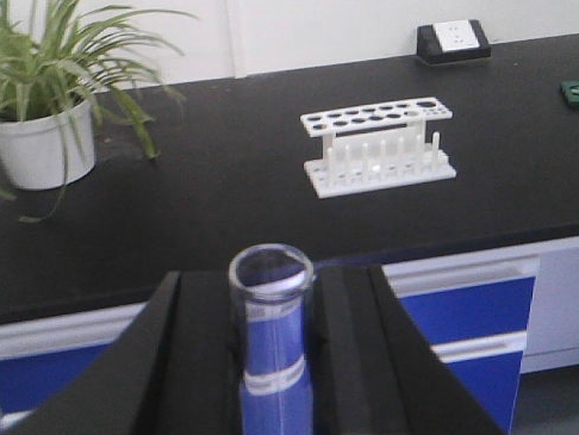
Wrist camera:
(1) How far from the camera would you say the point at [182, 414] is (centimetres)? Answer in JSON.
Solution: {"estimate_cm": 8}
(2) How far from the camera would you say the point at [391, 56] is (centimetres)? Answer in JSON.
Solution: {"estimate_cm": 140}
(3) How far from the camera would you say the point at [100, 193] is (centimetres)? Answer in JSON.
Solution: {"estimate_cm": 92}
(4) How far from the camera would you say the point at [215, 11] is (centimetres)? Answer in JSON.
Solution: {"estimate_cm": 126}
(5) How far from the camera would you say the point at [201, 161] is (centimetres)? Answer in JSON.
Solution: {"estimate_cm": 100}
